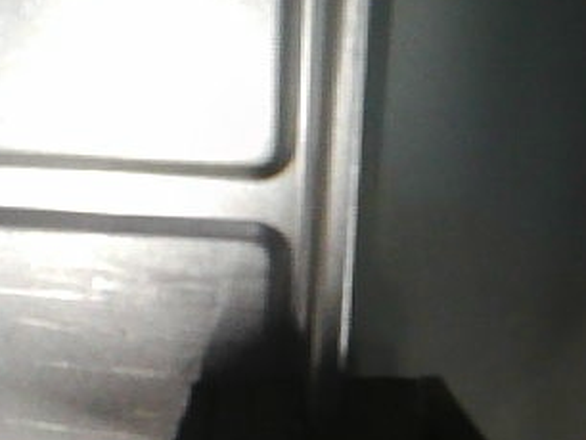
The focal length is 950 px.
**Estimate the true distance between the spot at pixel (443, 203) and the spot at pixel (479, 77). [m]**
0.018m

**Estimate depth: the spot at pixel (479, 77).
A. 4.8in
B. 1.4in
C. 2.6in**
A.

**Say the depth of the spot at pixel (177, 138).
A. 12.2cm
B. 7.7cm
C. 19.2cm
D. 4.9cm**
A.

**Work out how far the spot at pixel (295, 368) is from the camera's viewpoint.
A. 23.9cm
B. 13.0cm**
B.

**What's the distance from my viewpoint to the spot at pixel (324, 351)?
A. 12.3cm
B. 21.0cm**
A.

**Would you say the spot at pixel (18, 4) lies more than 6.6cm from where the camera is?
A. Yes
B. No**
A.

